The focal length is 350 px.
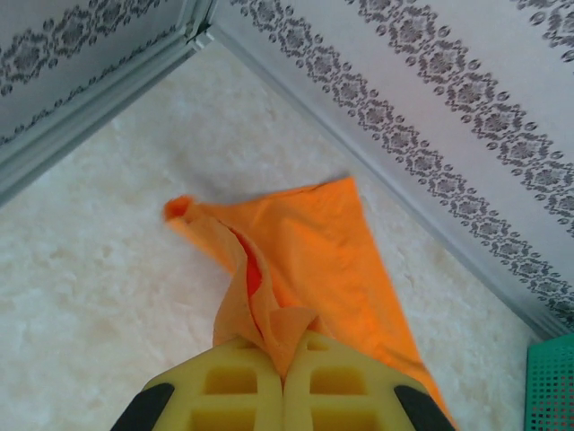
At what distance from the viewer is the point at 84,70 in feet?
1.49

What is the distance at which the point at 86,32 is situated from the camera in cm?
40.6

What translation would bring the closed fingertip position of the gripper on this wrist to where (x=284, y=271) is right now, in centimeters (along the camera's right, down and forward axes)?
(0.4, 3.8, 39.0)

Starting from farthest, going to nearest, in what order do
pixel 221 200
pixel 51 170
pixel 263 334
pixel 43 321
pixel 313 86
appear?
pixel 313 86 → pixel 221 200 → pixel 51 170 → pixel 43 321 → pixel 263 334

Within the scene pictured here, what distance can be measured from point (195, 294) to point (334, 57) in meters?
0.41

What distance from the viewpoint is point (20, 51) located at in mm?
342

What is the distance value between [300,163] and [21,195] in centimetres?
37.2

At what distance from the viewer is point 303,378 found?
6.6 cm

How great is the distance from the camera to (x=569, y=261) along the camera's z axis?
60.9 cm

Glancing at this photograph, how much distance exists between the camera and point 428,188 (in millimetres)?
643

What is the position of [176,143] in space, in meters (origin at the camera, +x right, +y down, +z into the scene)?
(-0.143, -0.103, 0.482)

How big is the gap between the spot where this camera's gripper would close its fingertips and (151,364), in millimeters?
348

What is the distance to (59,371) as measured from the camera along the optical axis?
345 mm

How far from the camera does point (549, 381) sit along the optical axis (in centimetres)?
61.7

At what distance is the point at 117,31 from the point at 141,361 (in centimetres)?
41.1

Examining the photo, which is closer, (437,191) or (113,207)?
(113,207)

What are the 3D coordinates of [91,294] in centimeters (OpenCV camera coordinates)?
(-20.5, 8.3, 37.9)

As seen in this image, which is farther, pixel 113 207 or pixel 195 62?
pixel 195 62

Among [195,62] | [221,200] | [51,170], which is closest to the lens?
[51,170]

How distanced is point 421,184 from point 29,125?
1.995 feet

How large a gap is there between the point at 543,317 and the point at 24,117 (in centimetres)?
97.0

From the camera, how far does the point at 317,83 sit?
1.951ft

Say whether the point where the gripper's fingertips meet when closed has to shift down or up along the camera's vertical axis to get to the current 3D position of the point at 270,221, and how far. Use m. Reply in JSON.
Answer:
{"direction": "up", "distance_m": 0.030}

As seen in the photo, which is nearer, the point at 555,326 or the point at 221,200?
the point at 221,200

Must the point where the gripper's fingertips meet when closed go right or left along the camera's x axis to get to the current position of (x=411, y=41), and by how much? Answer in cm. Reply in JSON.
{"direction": "right", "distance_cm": 17.6}

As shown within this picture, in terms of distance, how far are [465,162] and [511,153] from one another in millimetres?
66

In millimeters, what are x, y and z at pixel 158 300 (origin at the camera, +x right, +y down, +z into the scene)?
(-143, 95, 409)
